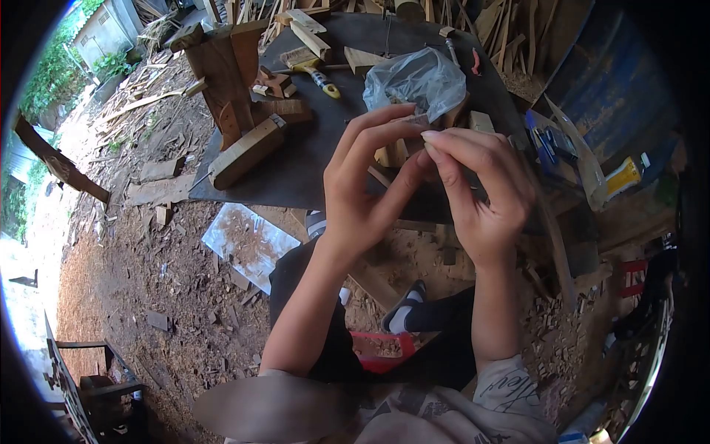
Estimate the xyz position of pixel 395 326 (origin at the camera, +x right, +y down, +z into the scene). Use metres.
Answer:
(0.181, 0.408, 0.820)

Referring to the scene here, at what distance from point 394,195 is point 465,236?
72mm

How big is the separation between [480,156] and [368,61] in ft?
1.076

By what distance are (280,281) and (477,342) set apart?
333 mm

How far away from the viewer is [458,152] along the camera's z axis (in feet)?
0.449

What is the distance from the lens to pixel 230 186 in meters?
0.292

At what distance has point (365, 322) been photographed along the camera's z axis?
998 millimetres

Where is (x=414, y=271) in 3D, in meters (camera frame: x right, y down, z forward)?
(0.302, 0.230, 1.030)

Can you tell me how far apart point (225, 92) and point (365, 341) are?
106.8cm

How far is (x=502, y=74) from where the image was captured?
64.40 inches

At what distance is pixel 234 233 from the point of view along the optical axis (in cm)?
114.7

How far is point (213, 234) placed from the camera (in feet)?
3.744

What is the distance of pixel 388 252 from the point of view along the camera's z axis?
3.533 feet

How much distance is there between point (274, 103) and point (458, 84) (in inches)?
11.81

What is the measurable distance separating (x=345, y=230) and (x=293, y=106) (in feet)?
0.727

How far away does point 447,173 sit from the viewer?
159 mm

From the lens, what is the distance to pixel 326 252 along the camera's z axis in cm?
23.4

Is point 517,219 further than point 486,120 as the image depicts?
No

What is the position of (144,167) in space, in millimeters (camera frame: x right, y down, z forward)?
(-1755, -479, 1306)
